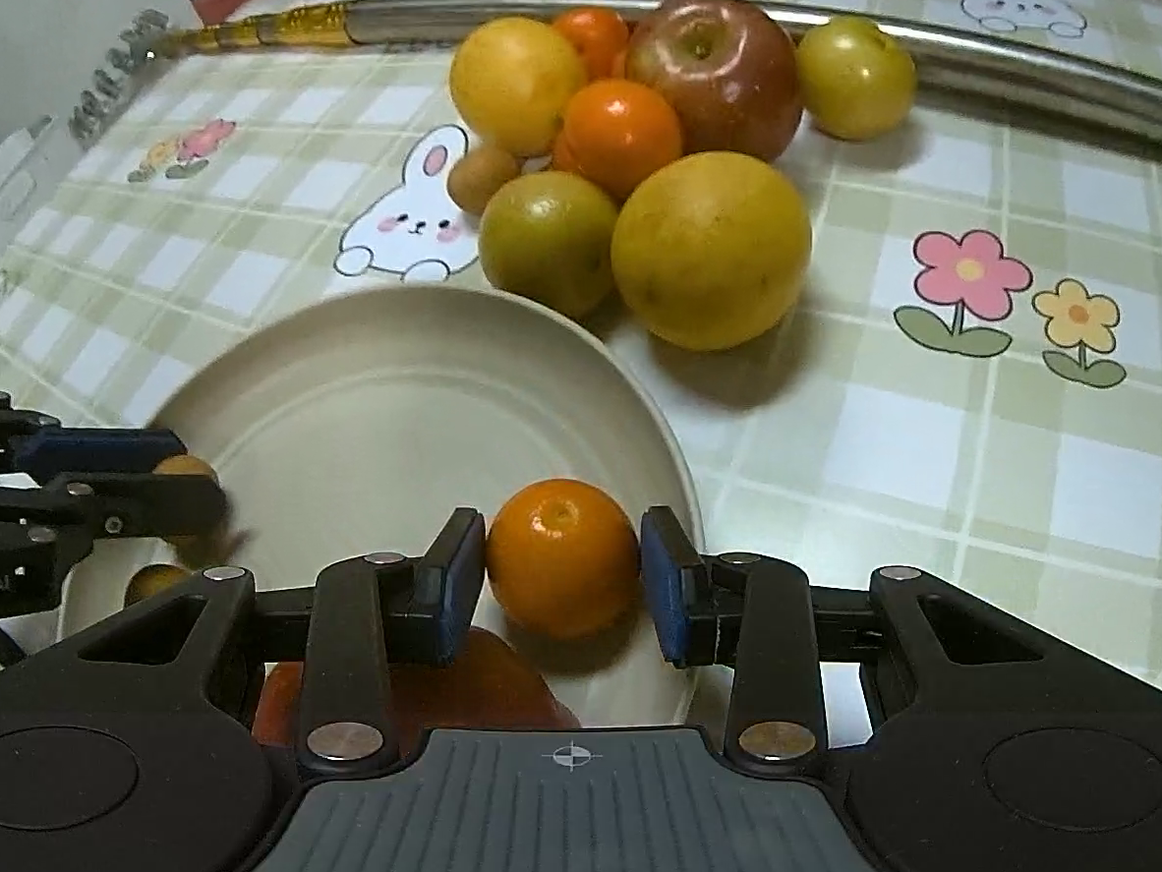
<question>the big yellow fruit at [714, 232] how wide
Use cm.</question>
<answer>approximately 5.5 cm</answer>
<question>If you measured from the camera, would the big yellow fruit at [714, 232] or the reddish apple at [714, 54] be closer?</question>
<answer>the big yellow fruit</answer>
